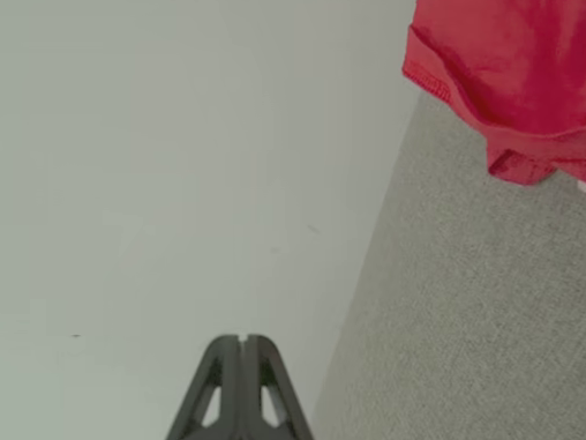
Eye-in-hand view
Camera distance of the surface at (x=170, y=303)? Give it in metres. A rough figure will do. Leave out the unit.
0.42
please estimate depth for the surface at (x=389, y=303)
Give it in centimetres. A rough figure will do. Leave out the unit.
31
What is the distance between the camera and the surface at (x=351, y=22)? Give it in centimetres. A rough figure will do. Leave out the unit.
39
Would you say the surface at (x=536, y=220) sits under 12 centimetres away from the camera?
Nope.
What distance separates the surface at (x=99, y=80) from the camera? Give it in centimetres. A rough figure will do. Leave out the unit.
38
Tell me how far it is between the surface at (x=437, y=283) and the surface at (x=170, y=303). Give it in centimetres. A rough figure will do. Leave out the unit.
22
